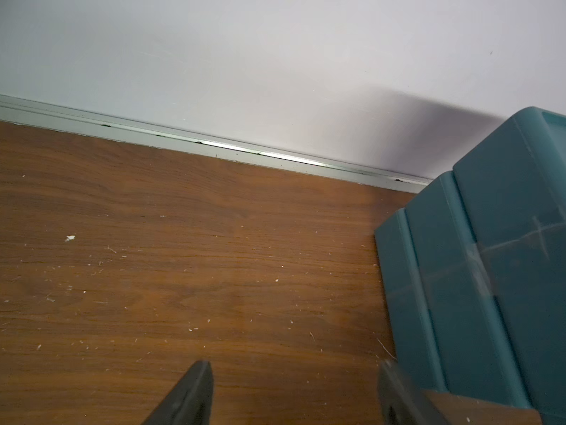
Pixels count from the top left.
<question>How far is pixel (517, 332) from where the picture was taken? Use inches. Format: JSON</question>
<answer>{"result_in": 6.5}</answer>
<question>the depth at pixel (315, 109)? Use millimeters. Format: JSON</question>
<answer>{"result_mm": 346}</answer>
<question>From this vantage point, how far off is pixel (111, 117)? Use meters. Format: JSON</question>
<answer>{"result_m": 0.364}</answer>
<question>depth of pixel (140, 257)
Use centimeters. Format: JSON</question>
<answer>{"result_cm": 29.1}</answer>
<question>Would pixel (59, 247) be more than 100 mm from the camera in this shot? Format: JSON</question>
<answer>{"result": true}</answer>
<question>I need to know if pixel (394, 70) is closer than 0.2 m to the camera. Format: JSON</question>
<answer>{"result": false}</answer>
